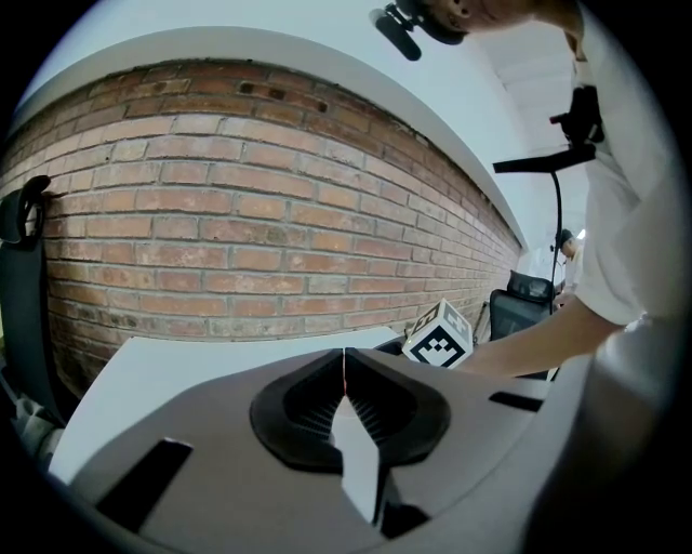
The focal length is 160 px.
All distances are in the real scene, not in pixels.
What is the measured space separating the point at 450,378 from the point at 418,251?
1.897ft

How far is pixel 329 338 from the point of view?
18.61 inches

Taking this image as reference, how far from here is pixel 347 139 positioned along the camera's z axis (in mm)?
361

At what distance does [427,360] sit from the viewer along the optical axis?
0.177 metres

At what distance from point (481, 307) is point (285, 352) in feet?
5.047

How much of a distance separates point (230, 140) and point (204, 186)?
4.63 inches

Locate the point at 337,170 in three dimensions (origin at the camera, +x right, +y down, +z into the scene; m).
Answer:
(-0.016, -0.268, 0.377)

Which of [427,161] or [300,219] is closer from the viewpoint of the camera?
[300,219]

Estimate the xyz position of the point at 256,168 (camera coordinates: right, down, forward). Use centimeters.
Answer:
(-19.2, -23.5, 29.7)

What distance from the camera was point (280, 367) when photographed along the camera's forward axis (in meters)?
0.081

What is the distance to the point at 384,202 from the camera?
46.0 cm

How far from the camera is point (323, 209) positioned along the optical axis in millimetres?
388

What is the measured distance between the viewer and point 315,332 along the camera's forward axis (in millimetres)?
464

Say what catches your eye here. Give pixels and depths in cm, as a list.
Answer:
- brick wall [271,218]: 34.1 cm

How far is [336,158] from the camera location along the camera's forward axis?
1.202 feet

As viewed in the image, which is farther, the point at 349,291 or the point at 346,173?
the point at 349,291

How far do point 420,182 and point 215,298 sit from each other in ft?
2.322

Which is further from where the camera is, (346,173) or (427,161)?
(427,161)
